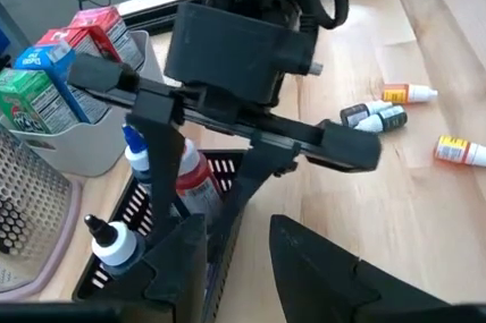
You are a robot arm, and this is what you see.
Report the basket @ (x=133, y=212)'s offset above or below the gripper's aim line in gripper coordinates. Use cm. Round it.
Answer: 10 centimeters down
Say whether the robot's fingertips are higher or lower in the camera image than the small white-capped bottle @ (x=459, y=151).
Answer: lower
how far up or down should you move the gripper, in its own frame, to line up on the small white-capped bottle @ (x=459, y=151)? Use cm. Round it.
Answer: 3 centimeters down
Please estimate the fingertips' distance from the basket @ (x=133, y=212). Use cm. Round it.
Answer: 25 centimeters
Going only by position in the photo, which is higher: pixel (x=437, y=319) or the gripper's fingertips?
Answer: the gripper's fingertips
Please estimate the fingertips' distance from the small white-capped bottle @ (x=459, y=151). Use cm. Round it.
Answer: 28 centimeters
